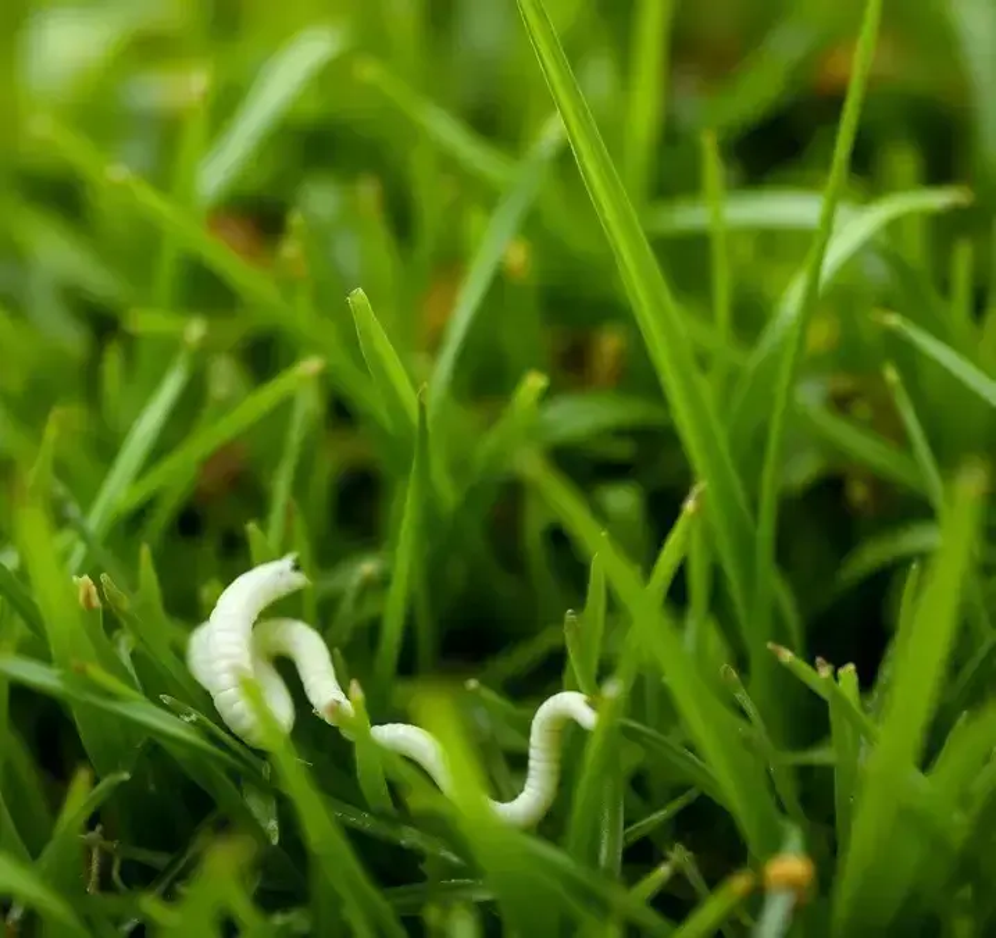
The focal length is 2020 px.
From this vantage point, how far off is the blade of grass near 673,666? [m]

0.159 m.

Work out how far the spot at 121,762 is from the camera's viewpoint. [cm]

17.9 cm.

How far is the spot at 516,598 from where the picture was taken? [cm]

21.5 cm.

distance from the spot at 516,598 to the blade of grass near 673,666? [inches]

2.3 in.

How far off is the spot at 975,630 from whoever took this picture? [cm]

18.9 cm.

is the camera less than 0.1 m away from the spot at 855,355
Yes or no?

No.

